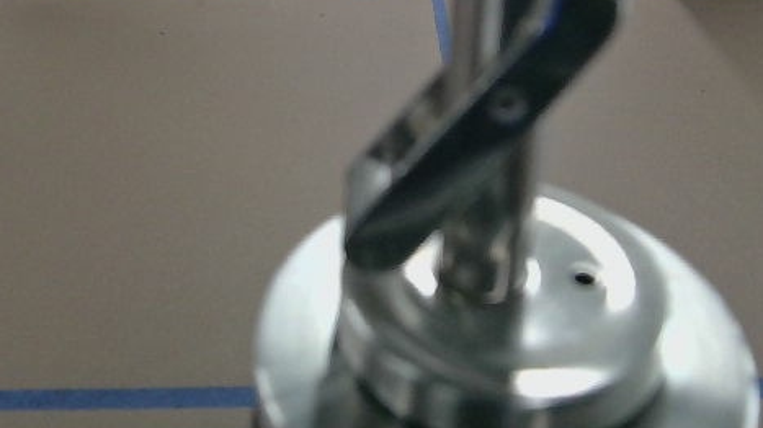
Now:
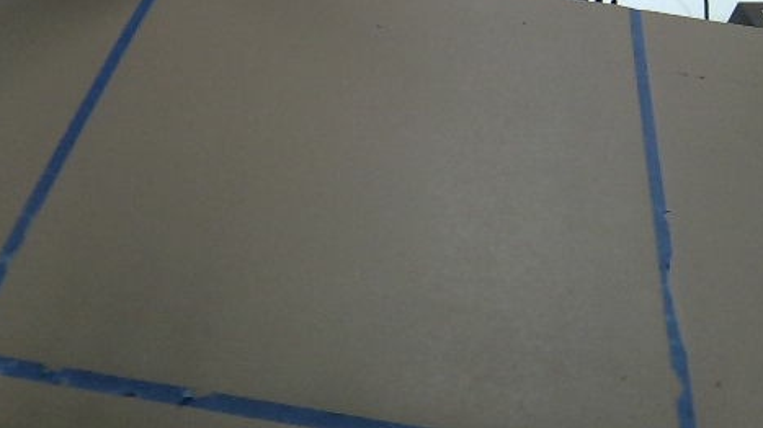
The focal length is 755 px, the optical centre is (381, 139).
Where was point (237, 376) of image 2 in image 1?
out of view
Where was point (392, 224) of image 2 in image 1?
[159, 195]
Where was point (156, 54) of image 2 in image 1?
out of view
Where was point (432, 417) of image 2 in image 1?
[188, 375]
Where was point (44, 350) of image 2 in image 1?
out of view
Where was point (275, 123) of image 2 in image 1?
[32, 123]
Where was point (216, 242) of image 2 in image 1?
out of view
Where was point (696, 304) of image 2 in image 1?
hidden
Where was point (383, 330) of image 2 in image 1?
[135, 297]
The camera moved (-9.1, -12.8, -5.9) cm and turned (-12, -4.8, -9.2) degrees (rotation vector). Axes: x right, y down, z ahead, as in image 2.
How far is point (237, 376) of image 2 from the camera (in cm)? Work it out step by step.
Match in image 1: out of view, so can't triangulate
Depth by eye: about 40.4 cm
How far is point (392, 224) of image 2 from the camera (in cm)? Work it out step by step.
Match in image 1: (159, 195)
Lens distortion: small
Without the rotation = (159, 195) rotated by (12, 4.8, 9.2) degrees = (231, 6)
Parallax in y = 6 - 224 = -218 px
Pixels from centre = 6 - 139 = -133 px
Depth = (focal length * move down - pixels from centre * move ahead) / parallax = (755 * (-12.8) - (-133) * (-5.9)) / (-218) = (-9664 - 784.7) / (-218) = -10448.7 / (-218) = 47.9 cm
